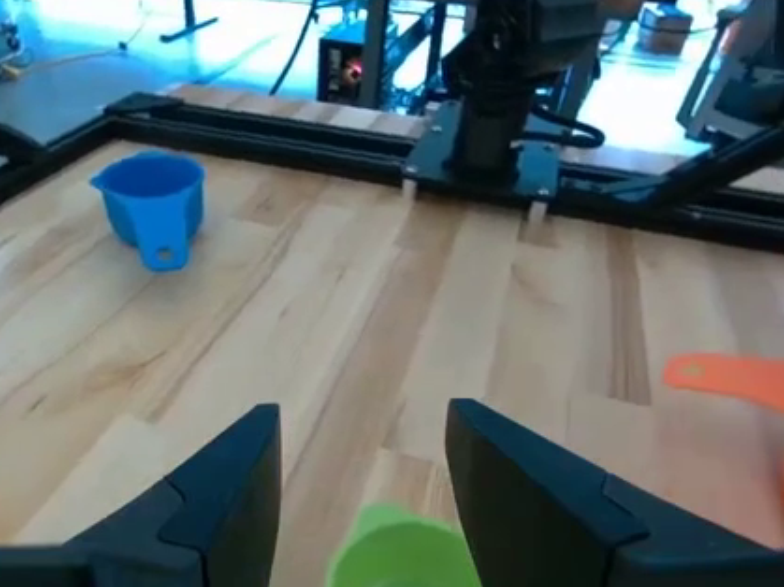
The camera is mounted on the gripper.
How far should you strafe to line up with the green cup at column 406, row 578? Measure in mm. right 29 mm
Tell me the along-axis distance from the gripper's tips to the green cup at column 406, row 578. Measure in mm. 91 mm
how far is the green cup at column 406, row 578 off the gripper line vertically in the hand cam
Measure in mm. down 119 mm
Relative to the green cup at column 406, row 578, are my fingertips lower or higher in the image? higher
